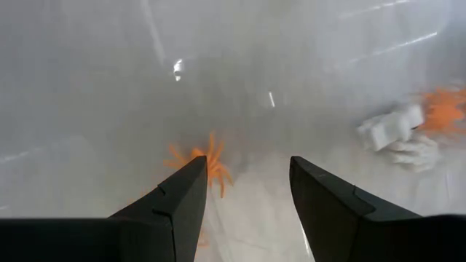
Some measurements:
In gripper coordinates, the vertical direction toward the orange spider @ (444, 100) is up.
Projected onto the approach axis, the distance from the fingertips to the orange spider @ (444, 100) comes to 0.024 m.
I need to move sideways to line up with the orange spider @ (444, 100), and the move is 0.101 m right.
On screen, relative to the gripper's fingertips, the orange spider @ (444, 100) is higher.
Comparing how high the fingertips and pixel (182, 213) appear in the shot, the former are higher.
